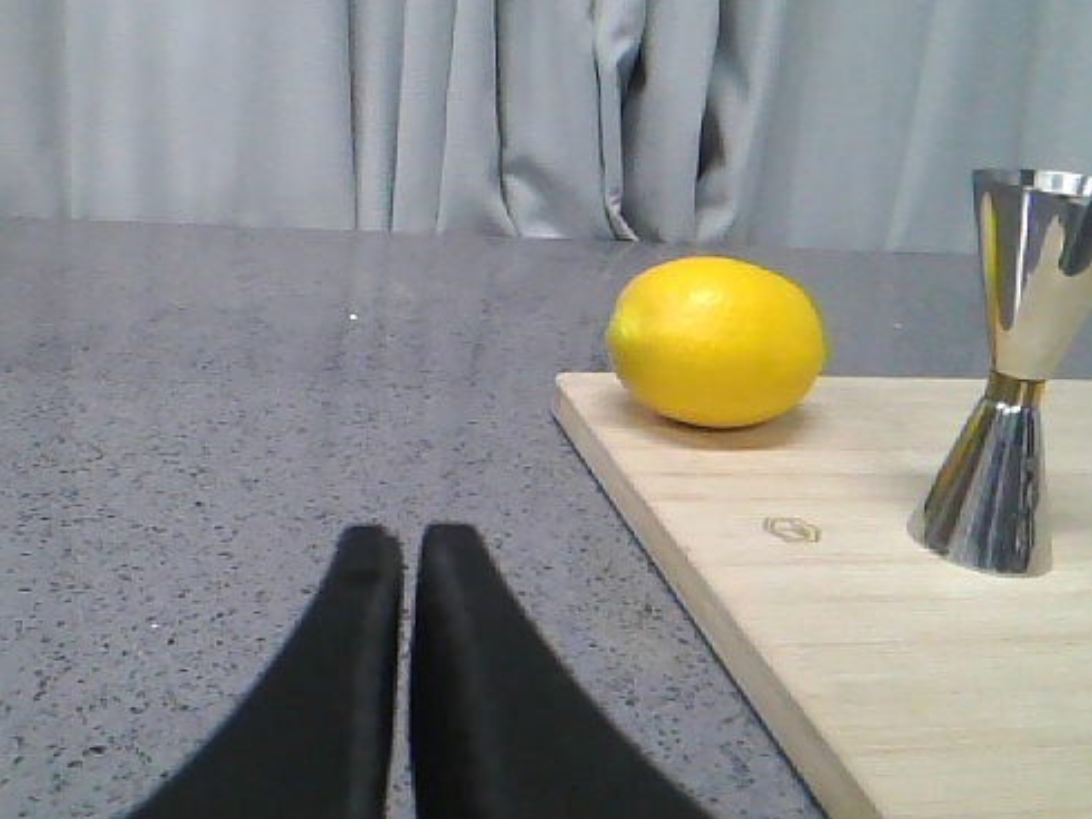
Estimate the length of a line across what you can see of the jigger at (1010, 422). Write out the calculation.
Real span ≈ 12.2 cm
Edge pixels: (983, 572), (1057, 173)
Span in pixels = √((1057 - 983)² + (572 - 173)²) = 406 px
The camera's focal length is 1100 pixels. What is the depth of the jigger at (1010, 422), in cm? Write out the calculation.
Depth = focal length · real span / span in pixels = 1100 · 12.2 / 406 = 33.1 cm
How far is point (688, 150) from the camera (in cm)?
78.8
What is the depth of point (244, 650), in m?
0.298
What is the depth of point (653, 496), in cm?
36.3
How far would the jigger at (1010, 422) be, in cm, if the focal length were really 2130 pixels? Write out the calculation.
Depth = focal length · real span / span in pixels = 2130 · 12.2 / 406 = 64.0 cm
